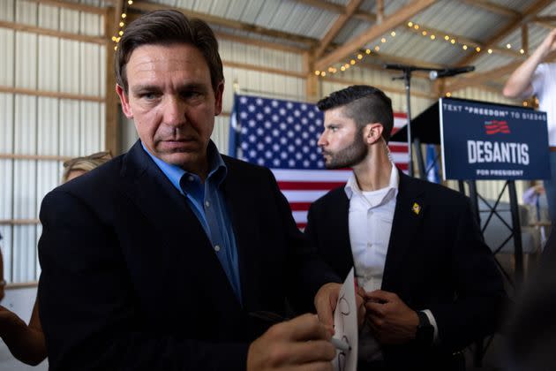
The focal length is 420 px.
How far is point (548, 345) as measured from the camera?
0.89 ft

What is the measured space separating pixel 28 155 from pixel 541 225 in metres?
9.01

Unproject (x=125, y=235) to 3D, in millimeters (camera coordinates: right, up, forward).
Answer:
(-340, -112, 937)

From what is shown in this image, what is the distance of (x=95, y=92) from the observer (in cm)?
785

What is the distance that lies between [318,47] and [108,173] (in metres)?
9.53

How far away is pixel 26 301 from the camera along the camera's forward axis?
6566 millimetres

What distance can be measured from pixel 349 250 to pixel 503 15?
1075 cm

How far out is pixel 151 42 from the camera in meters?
1.08

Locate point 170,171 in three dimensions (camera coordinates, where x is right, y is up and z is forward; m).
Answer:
(-0.28, 0.04, 1.10)

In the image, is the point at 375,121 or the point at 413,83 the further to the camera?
the point at 413,83

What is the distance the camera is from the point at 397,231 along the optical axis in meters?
1.71

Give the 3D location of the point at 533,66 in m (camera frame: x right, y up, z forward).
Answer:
(1.64, 0.76, 2.68)

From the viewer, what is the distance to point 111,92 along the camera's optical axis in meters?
7.84

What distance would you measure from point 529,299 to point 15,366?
337cm

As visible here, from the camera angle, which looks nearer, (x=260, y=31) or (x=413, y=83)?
(x=260, y=31)

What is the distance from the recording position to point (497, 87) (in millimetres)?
12531

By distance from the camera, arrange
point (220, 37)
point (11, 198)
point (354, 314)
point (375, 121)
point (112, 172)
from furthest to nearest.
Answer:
1. point (220, 37)
2. point (11, 198)
3. point (375, 121)
4. point (112, 172)
5. point (354, 314)

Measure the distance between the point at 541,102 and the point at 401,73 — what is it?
334 inches

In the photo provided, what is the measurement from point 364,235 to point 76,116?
7.27 m

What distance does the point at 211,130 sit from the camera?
1178 mm

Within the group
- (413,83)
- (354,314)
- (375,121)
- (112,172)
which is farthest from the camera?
(413,83)

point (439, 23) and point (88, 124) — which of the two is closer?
point (88, 124)

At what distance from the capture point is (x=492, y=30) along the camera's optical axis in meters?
10.6
